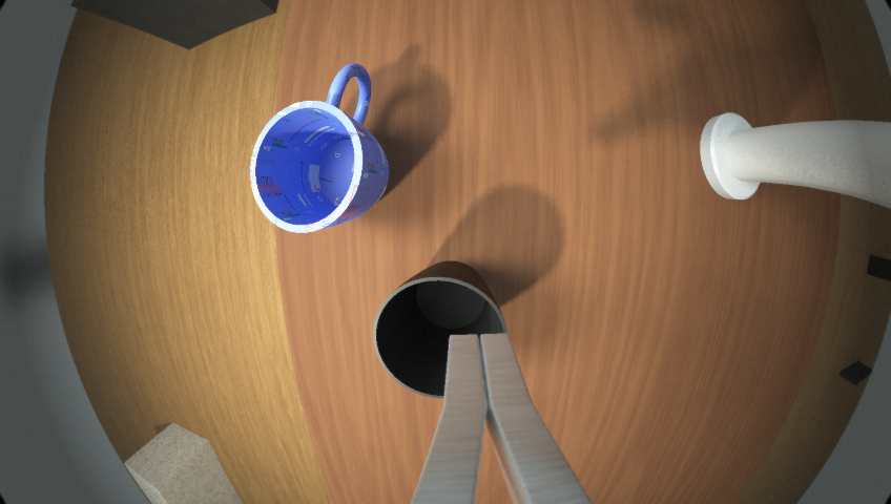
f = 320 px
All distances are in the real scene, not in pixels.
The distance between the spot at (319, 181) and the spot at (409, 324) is 15 centimetres.
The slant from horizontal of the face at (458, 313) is 0°.
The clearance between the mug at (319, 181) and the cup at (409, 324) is 6 centimetres.
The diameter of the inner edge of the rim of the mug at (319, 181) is 8 centimetres.
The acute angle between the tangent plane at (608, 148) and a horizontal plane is 0°.
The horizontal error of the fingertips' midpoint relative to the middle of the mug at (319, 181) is 13 centimetres.
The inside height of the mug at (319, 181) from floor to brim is 8 centimetres.
